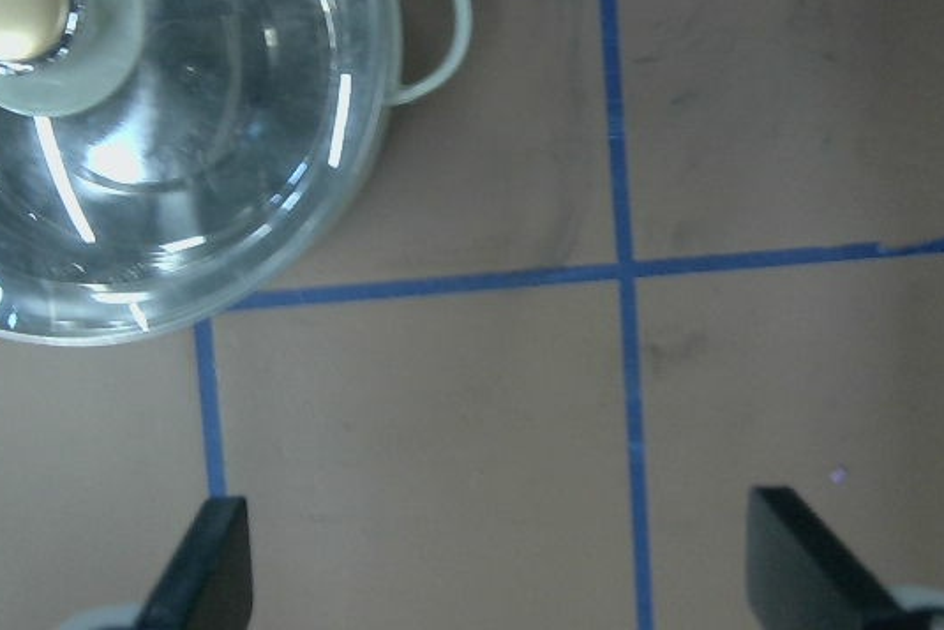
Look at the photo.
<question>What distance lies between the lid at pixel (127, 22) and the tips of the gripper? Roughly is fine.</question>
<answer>It's 10 inches.</answer>
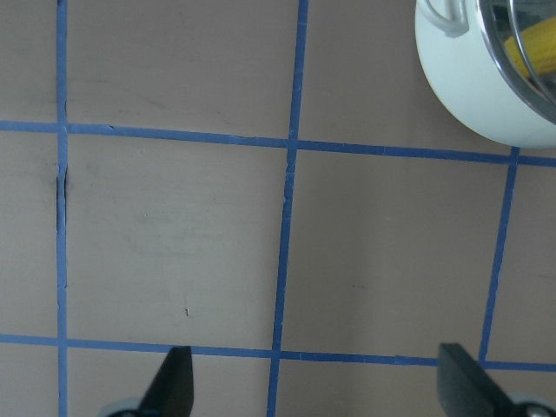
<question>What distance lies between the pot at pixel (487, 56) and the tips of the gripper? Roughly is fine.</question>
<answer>It's 10 inches.</answer>
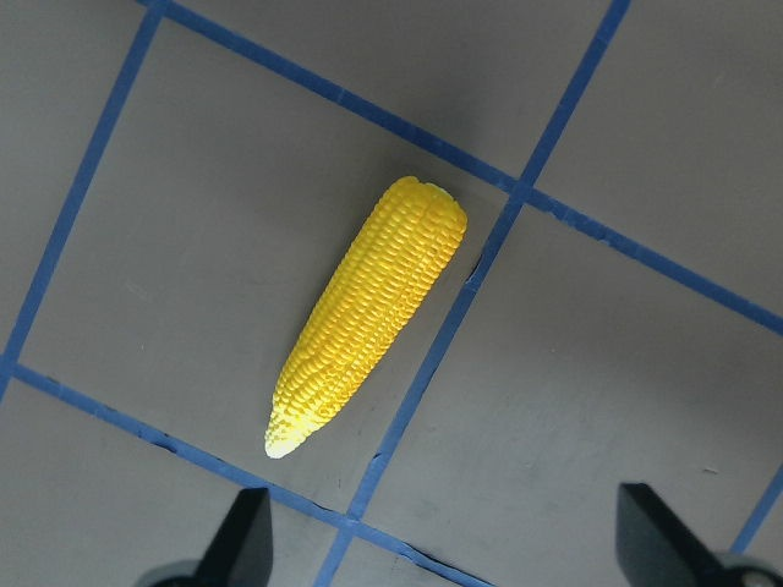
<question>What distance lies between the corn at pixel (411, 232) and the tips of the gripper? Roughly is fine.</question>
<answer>It's 6 inches.</answer>
